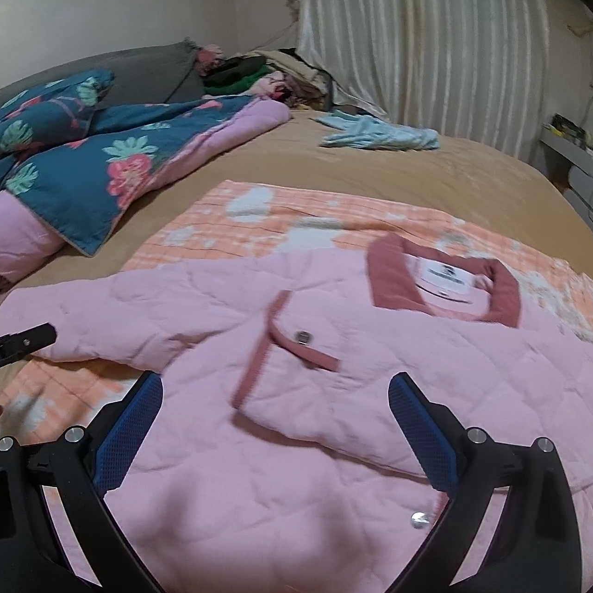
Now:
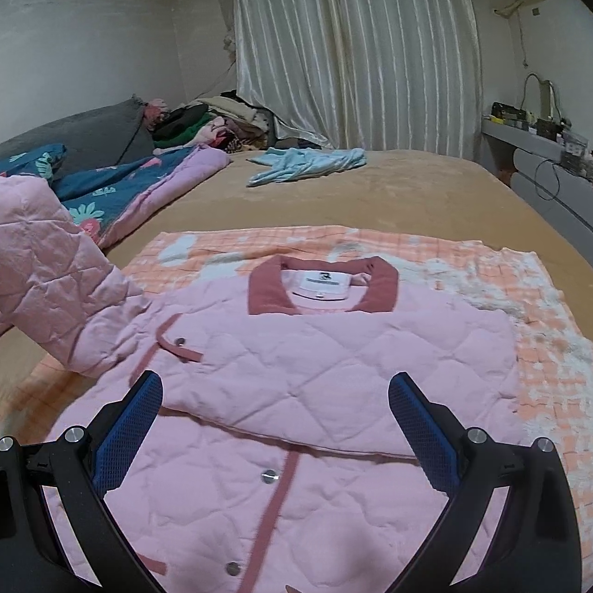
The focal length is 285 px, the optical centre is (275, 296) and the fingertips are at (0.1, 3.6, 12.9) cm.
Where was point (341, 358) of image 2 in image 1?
[496, 382]
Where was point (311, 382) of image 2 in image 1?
[476, 410]
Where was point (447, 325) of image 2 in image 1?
[568, 354]
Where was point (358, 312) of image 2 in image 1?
[499, 325]
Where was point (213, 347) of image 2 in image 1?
[351, 352]
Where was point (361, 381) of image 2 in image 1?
[515, 410]
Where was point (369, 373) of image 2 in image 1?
[519, 401]
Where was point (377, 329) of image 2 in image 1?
[519, 348]
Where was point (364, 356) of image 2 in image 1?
[513, 380]
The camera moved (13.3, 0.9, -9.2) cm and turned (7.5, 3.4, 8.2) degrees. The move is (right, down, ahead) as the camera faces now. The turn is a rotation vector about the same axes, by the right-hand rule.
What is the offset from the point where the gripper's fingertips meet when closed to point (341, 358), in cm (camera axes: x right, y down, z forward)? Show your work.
In image 1: (496, 382)
Lens distortion: too large to triangulate
Depth ≈ 28.5 cm
Right of the camera ≈ 6.9 cm
Down from the camera ≈ 6.5 cm
Offset = (right, down, depth) - fingertips = (6.9, 6.5, 28.5) - (0.1, 3.6, 12.9) = (6.8, 2.9, 15.6) cm
Between the fingers? no
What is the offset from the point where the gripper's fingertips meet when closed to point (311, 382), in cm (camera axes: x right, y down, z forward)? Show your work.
In image 1: (476, 410)
Lens distortion: too large to triangulate
Depth ≈ 26.8 cm
Right of the camera ≈ 3.6 cm
Down from the camera ≈ 8.4 cm
Offset = (right, down, depth) - fingertips = (3.6, 8.4, 26.8) - (0.1, 3.6, 12.9) = (3.5, 4.8, 13.9) cm
Between the fingers? no
